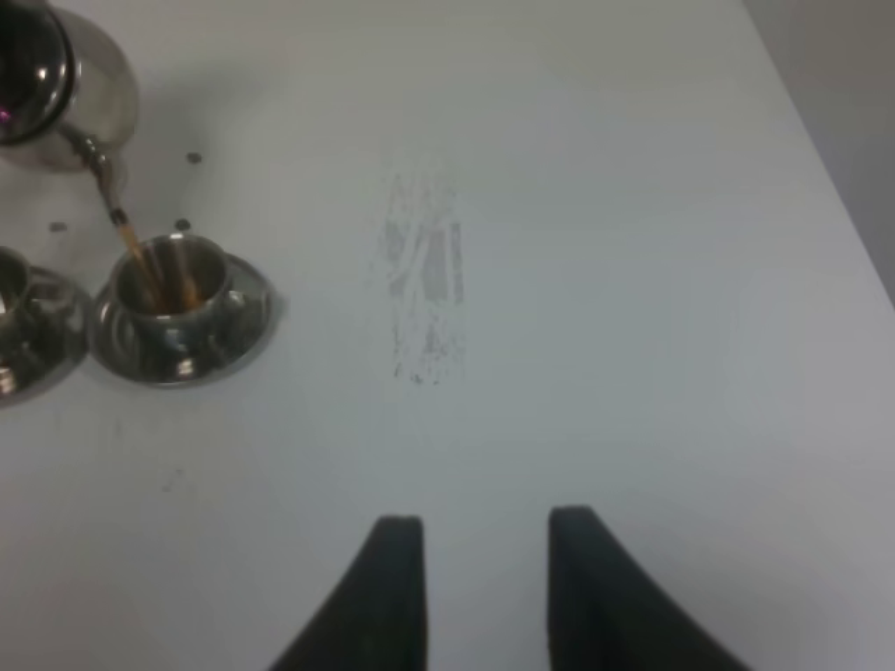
**How far left or right should I steer the arm to line up with the lid at x=32, y=38 in cm? Spell it out.**
Left: eighteen centimetres

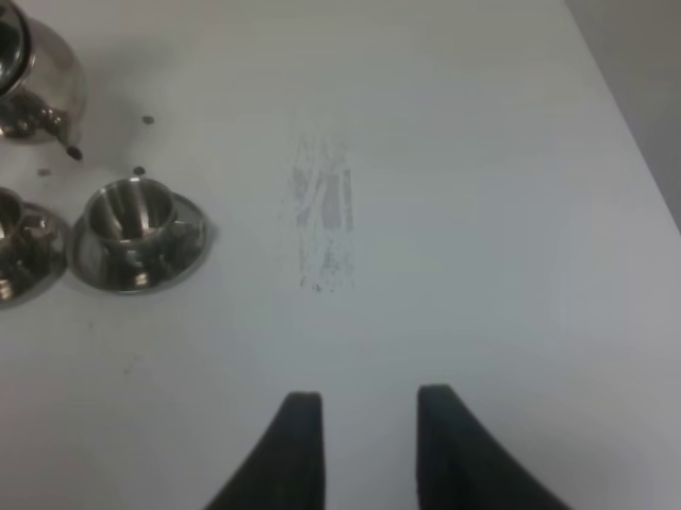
**How far left or right should I steer the arm to line up with the lid at x=15, y=36 in cm? Spell it out.**
Left: nineteen centimetres

